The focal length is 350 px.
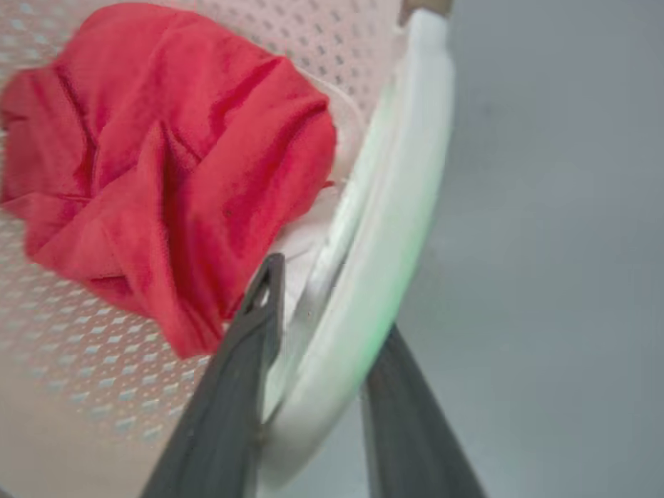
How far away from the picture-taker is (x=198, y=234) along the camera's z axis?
205 millimetres

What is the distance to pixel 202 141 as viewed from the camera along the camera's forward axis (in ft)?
0.705

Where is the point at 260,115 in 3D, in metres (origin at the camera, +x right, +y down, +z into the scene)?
(-0.044, -0.082, 0.213)

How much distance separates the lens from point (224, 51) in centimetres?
22.0

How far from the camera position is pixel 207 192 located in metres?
0.205

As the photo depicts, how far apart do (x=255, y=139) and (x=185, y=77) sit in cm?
6.6

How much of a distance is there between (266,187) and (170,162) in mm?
60

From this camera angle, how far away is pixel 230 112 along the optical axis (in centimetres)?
22.2

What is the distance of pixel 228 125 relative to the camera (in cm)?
22.1

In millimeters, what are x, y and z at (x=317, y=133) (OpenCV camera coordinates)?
(-9, -73, 221)

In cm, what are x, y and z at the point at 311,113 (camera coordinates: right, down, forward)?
(-1.3, -8.6, 22.1)

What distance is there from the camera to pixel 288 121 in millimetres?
214

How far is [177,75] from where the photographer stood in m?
0.216

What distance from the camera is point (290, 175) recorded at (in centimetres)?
22.2
